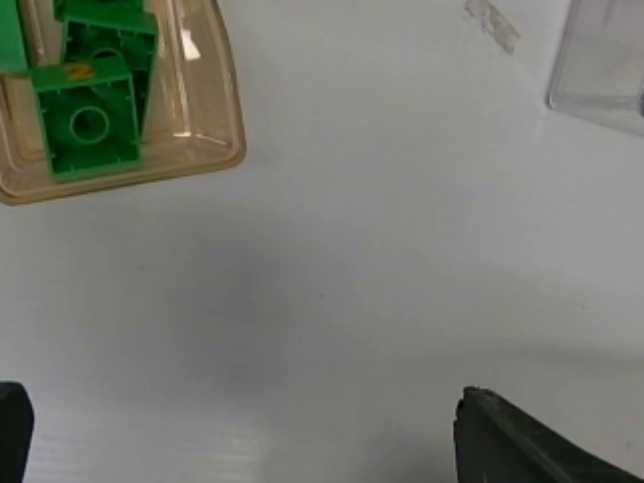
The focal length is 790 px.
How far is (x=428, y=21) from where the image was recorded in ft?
1.119

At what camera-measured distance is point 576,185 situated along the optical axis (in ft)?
1.245

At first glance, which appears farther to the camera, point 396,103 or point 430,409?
point 430,409

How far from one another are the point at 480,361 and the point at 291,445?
9.9 centimetres

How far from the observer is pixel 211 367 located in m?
0.332

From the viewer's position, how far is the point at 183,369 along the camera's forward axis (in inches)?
12.90

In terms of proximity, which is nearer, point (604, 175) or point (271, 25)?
point (271, 25)

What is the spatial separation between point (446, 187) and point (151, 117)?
13.3 cm

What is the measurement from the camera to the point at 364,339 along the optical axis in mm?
355

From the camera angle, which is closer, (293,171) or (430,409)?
(293,171)

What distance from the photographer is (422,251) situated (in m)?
0.357

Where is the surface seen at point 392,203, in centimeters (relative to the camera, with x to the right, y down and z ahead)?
(3.0, -1.6, 34.9)

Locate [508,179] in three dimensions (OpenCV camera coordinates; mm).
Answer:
(83, -27, 366)

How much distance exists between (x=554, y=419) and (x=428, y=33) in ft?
0.653

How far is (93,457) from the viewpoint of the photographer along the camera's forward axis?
32.0cm

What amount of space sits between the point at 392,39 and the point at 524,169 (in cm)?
8.7

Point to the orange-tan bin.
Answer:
(111, 189)

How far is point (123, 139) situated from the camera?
10.54 inches
